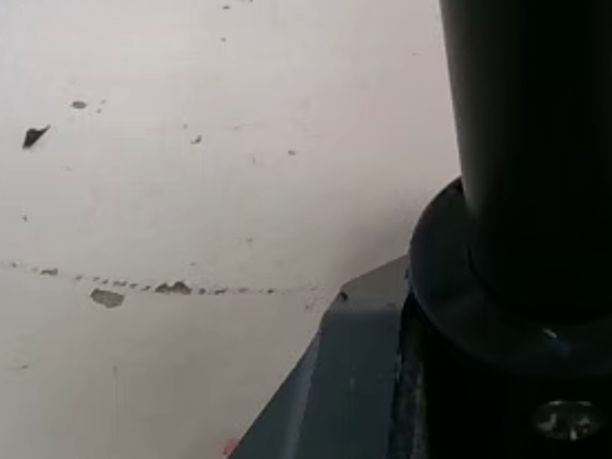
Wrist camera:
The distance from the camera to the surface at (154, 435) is 4 inches.
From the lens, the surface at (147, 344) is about 4 inches away.
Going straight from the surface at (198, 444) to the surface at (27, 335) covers 1 inch.
